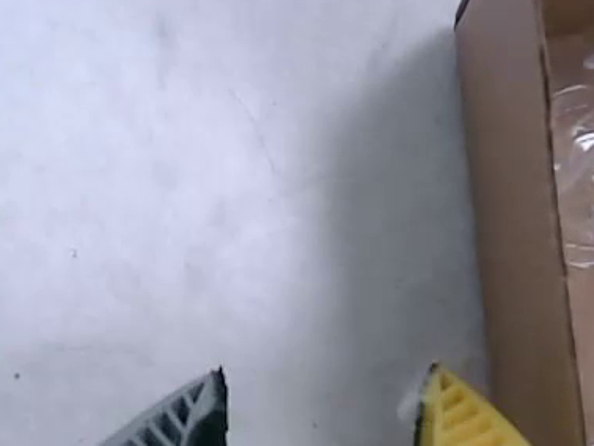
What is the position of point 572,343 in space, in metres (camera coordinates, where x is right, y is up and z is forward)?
(0.040, -0.018, 0.106)

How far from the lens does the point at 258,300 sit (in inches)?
6.20

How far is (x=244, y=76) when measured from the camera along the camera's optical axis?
163mm

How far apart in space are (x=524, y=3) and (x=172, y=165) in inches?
3.12

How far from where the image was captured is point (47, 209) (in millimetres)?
157

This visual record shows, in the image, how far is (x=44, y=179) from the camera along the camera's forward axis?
6.22 inches

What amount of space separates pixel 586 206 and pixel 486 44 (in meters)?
0.044

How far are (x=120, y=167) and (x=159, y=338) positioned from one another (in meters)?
0.039

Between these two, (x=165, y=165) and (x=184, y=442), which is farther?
(x=165, y=165)

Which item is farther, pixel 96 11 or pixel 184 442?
pixel 96 11

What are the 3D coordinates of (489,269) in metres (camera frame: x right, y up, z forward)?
(0.040, -0.010, 0.150)

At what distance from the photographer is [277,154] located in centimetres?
16.1

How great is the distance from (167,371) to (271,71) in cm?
7.1

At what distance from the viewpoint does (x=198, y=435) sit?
11.1 cm

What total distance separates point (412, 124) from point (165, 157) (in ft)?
0.183

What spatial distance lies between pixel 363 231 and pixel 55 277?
0.069 meters

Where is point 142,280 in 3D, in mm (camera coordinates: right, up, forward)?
(-34, -13, 157)

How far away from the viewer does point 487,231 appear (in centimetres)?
14.9

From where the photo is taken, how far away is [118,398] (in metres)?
0.153

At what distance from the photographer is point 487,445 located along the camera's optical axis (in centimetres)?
10.6

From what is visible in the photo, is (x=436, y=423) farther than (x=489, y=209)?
No
